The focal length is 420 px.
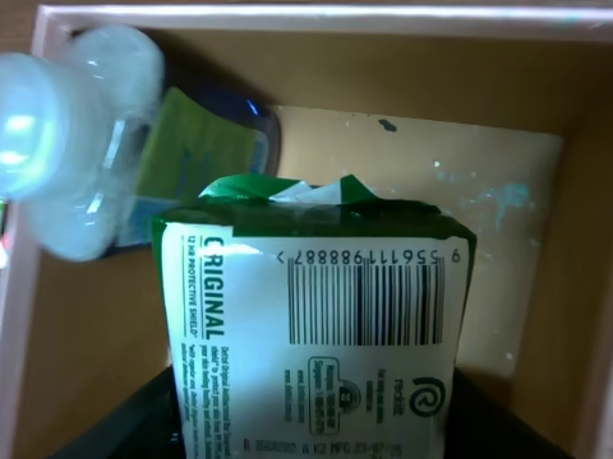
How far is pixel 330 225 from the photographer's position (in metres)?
0.067

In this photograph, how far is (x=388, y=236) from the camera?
6.3 cm

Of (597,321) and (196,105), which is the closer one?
(597,321)

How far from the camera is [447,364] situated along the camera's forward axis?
0.217 ft

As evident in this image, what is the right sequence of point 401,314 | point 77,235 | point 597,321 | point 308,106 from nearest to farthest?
point 401,314 → point 597,321 → point 77,235 → point 308,106

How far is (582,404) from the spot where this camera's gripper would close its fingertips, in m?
0.072

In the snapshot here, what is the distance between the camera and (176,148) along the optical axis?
151 mm

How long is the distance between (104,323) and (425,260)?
0.603 feet

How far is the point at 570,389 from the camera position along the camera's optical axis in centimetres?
11.6

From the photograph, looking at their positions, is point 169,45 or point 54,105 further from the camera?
point 169,45

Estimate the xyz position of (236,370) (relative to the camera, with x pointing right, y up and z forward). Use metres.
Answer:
(-0.011, -0.023, 0.068)

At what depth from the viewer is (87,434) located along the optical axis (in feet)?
0.198

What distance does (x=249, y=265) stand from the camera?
0.064m

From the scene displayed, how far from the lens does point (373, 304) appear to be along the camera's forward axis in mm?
64

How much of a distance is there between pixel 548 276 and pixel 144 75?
16.7cm

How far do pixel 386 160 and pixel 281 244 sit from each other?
0.156m

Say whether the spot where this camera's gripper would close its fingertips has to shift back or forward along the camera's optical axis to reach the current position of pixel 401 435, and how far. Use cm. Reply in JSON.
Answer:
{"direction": "back", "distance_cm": 2.6}

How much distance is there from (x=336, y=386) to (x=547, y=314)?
12.3 centimetres

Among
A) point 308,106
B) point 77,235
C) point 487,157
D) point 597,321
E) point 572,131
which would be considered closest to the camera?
point 597,321

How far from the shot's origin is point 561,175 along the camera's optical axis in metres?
0.178

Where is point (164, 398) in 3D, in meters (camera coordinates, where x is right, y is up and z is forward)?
(-0.025, -0.030, 0.072)

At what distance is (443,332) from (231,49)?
12.4 centimetres

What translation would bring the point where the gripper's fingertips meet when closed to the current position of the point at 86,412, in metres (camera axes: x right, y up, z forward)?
(-0.105, -0.053, 0.102)

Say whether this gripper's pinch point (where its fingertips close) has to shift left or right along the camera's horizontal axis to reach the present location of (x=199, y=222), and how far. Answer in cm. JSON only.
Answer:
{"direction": "left", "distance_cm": 1.7}

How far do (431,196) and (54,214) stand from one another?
0.158 metres

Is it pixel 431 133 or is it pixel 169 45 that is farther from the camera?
pixel 431 133

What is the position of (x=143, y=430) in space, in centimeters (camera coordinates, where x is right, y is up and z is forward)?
(-2.5, -3.1, 6.4)
